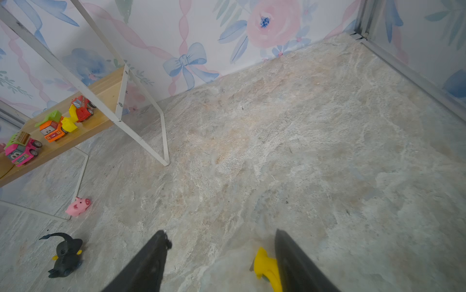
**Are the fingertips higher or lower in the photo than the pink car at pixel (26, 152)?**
The fingertips are lower in the photo.

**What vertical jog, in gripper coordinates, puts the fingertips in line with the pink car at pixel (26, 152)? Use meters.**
For the arm to point straight at the pink car at pixel (26, 152), its up/down shift in the gripper frame is 0.044 m down.

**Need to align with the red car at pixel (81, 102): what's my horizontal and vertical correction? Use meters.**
Go 0.241 m to the left and 0.021 m up.

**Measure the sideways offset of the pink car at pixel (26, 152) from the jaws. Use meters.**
Close to 0.320 m to the left.

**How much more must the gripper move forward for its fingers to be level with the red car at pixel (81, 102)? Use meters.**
Still 0.231 m.

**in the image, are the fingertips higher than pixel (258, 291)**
Yes.

